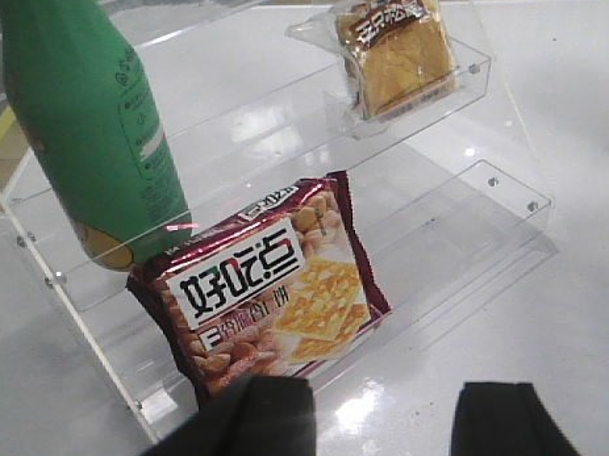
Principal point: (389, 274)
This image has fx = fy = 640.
(1) Compute the position of the red snack packet relative to the camera in centimetres. Axis convention: x right, y down, z forward.
Solution: (-7.1, 1.2, 39.1)
